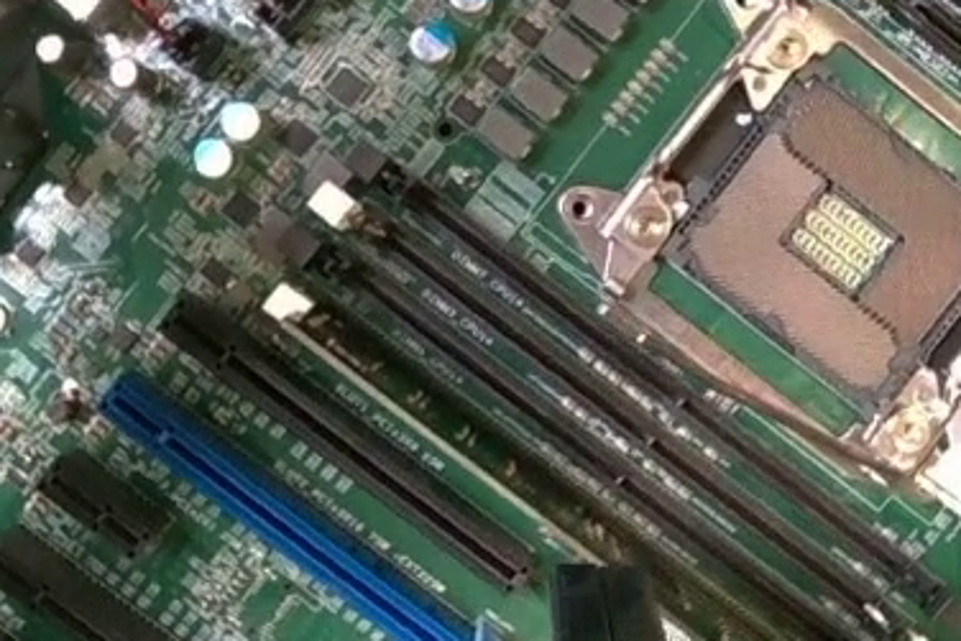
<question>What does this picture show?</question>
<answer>It shows a close-up of a green computer motherboard with a bare processor socket, long dark slots, a blue slot and many small electronic components.</answer>
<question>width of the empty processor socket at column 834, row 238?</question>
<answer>About 5.9 cm</answer>
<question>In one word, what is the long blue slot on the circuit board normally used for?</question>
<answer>Expansion</answer>
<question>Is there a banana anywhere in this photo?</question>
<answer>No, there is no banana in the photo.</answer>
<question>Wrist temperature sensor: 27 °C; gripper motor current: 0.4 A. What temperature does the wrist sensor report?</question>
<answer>27 °C</answer>
